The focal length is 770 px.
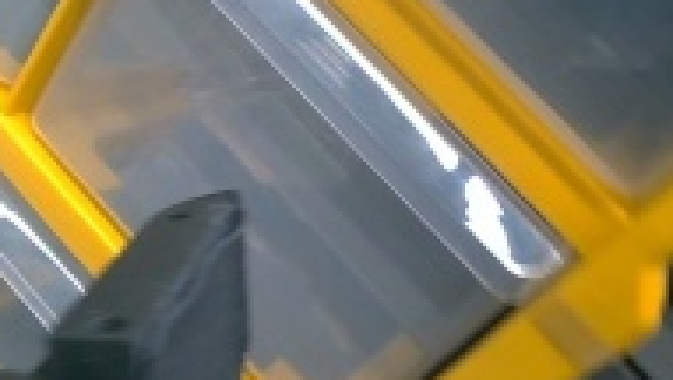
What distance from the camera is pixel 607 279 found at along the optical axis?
0.131 metres

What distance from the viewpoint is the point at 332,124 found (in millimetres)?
149

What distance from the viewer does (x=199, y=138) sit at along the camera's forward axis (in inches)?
6.93

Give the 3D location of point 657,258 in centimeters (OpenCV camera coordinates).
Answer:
(5.5, 1.2, 12.7)

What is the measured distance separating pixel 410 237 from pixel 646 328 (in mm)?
49

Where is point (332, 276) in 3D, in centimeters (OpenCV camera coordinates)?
(0.0, 1.9, 16.8)

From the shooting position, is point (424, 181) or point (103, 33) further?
point (103, 33)

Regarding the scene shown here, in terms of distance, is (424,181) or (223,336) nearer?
(223,336)

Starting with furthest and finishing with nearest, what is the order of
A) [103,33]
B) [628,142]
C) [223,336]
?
[103,33] > [628,142] > [223,336]

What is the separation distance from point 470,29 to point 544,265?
0.149 feet

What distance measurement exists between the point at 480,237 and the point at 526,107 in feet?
0.083

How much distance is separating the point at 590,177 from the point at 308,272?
0.219 ft

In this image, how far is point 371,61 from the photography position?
0.146 m

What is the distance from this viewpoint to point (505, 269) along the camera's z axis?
140mm

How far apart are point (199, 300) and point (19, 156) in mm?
134

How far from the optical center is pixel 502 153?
0.139m

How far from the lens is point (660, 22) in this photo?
0.403 feet

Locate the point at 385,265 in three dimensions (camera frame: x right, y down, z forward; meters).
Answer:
(0.011, 0.016, 0.161)

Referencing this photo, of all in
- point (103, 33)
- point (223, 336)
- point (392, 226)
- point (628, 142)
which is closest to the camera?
point (223, 336)

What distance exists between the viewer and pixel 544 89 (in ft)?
0.441

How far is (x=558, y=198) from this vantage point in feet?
0.448

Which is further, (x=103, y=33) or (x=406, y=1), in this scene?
(x=103, y=33)

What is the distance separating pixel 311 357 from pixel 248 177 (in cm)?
4.3
